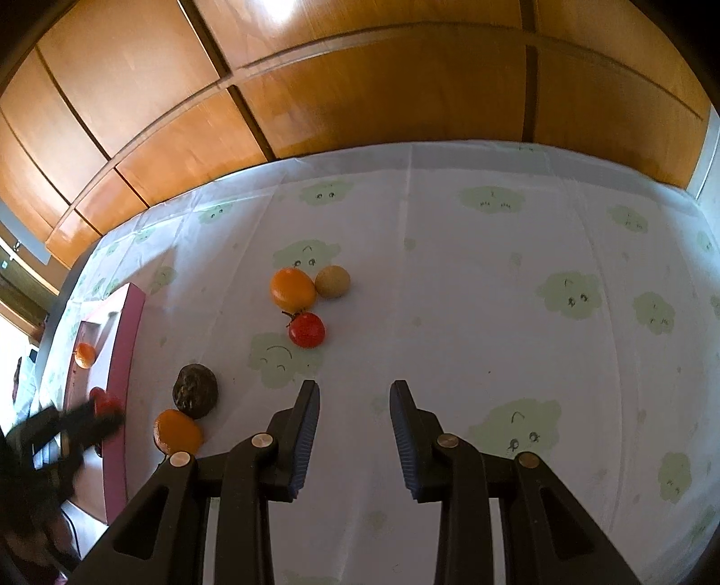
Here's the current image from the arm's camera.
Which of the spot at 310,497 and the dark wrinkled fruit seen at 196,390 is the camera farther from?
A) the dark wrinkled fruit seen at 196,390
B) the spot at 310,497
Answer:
A) the dark wrinkled fruit seen at 196,390
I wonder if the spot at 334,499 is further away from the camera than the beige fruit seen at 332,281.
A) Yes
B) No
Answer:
B) No
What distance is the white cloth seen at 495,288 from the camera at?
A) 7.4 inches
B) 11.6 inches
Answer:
A) 7.4 inches
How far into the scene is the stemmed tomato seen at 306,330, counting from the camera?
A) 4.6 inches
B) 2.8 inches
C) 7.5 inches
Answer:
C) 7.5 inches
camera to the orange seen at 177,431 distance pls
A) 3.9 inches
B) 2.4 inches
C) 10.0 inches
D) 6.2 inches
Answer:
D) 6.2 inches
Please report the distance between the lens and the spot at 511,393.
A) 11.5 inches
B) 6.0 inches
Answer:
B) 6.0 inches
